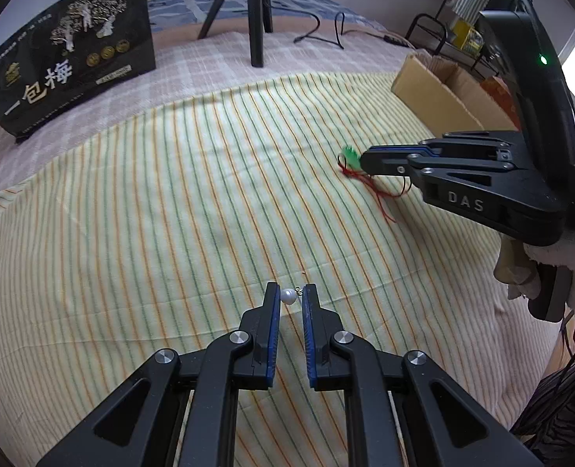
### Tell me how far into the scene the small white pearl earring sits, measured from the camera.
123 mm

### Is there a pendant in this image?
yes

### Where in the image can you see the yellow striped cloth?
[171, 217]

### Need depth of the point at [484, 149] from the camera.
114 mm

